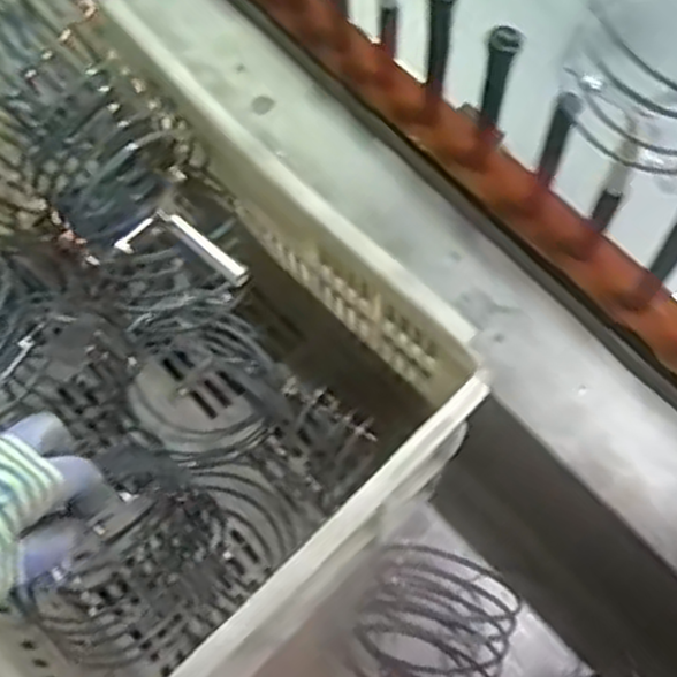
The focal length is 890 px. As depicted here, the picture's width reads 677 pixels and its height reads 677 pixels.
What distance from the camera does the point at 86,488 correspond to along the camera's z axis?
0.472m

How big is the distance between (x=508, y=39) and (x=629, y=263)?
184mm

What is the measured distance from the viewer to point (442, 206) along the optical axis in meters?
0.671

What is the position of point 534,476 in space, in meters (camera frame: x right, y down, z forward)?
(0.165, 0.114, 0.742)

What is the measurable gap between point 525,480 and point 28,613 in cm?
39.0

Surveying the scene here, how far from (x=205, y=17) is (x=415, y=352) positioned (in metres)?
0.366

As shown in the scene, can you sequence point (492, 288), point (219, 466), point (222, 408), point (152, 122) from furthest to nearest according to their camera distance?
point (222, 408)
point (219, 466)
point (492, 288)
point (152, 122)

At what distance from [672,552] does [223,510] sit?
1.156ft

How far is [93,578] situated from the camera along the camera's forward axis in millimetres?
742

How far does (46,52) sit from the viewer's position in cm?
70.9

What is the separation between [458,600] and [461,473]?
0.365 ft

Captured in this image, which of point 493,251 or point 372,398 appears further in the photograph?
point 372,398

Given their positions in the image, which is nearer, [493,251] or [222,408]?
[493,251]

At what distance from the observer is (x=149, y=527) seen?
75.7 cm

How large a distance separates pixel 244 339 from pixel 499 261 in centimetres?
23.2

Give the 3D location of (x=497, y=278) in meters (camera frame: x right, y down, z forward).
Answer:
(0.120, -0.045, 0.654)

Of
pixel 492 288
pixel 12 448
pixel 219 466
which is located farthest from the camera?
pixel 219 466

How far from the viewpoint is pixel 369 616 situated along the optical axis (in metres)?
0.709

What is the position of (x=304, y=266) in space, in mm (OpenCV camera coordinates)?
(-25, -56, 680)

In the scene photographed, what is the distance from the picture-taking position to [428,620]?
2.328 ft

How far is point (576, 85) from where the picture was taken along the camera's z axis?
0.465m

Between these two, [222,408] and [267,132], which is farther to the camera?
[222,408]

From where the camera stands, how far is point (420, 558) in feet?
2.372
